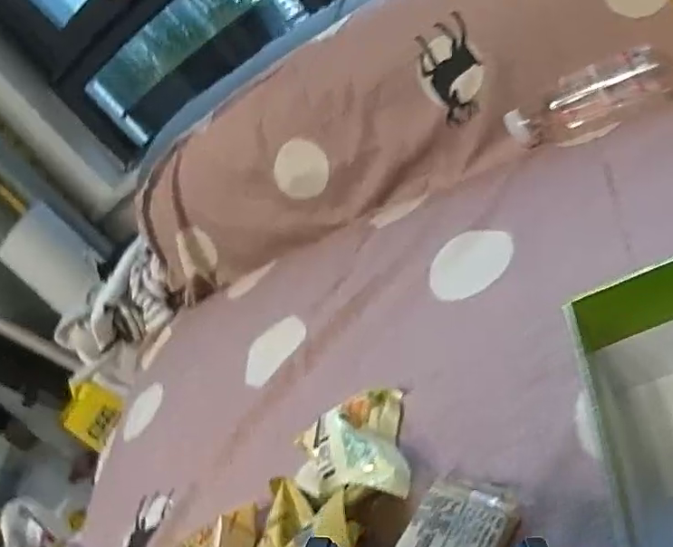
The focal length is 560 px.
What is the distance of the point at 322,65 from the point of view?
0.59 m

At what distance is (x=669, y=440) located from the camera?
215 mm

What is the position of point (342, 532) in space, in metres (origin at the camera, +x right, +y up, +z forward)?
(0.001, -0.127, 0.254)

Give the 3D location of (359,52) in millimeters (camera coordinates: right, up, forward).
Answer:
(16, 238, 567)

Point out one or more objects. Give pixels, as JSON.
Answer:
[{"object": "clear plastic bottle", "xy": [592, 94]}]

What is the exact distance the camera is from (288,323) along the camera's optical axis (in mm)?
512

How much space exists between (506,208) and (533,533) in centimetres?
27.7

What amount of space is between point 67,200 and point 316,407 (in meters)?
1.22

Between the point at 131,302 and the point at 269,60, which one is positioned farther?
the point at 131,302

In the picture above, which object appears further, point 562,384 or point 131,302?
point 131,302

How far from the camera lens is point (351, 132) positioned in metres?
0.60

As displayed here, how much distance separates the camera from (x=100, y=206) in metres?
1.37

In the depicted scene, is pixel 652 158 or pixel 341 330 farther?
pixel 341 330

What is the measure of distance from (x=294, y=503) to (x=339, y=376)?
145 mm

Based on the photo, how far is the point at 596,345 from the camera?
233 millimetres

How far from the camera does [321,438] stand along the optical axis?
1.066 ft

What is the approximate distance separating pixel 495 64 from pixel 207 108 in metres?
0.36

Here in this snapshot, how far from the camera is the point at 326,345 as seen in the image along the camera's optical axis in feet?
1.48
